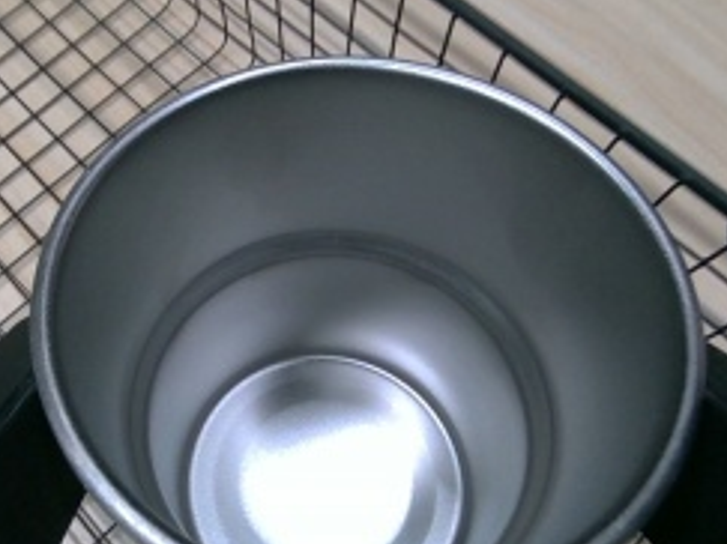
<question>which of point (40, 503) and point (408, 124) does the camera see from farther away</question>
<answer>Point (408, 124).</answer>
<question>Point (360, 413) vs point (405, 171), which is nearer the lens?</question>
<answer>Point (405, 171).</answer>
<question>Depth-wise, which is further back, point (626, 381) or point (489, 413)?</question>
<answer>Point (489, 413).</answer>
<question>Work out how far point (638, 312) is from the camera's viewpoint.</question>
<answer>0.075 m.</answer>
<question>How much distance lies between point (638, 312) and point (489, 413), point to point?</question>
<answer>0.036 m.</answer>
<question>how far is it point (626, 381) to point (40, 503)</question>
<answer>0.066 m.</answer>
